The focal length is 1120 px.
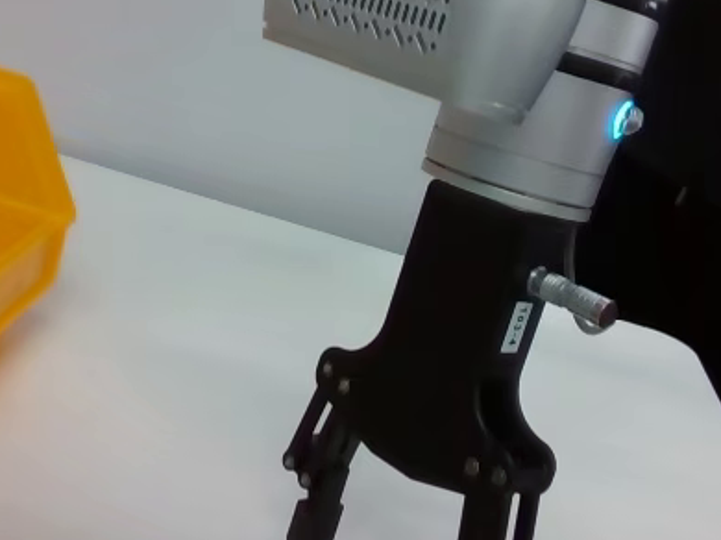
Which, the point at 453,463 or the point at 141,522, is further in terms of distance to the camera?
the point at 141,522

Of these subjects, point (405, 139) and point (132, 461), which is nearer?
point (132, 461)

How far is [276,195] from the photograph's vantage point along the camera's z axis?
2.754 ft

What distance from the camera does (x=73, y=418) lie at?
1.564 ft

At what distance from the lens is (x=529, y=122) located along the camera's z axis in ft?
0.994

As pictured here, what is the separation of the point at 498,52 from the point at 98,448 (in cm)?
26.5

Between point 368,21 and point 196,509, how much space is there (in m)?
0.228

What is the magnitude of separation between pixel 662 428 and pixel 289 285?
0.229 m

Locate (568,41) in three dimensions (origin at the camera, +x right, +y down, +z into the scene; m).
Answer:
(0.052, -0.057, 0.287)

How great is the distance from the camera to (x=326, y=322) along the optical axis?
0.651 m

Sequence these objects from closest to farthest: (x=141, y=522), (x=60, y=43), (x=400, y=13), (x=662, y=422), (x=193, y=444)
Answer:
(x=400, y=13) → (x=141, y=522) → (x=193, y=444) → (x=662, y=422) → (x=60, y=43)

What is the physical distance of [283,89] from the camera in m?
0.812

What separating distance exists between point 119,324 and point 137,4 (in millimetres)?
309

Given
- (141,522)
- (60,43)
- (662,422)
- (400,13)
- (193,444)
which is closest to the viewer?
(400,13)

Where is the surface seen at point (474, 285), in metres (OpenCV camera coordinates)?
(0.032, 0.004, 0.318)

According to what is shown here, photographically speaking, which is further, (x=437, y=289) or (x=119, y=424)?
(x=119, y=424)

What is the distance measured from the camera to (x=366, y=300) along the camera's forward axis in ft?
2.310

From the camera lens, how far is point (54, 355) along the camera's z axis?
524 mm

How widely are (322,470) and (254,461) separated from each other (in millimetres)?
106

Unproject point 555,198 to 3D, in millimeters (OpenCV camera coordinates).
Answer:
(53, -19, 310)

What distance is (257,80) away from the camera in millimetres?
809

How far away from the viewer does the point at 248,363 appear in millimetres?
574

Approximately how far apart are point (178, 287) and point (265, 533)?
0.229 m
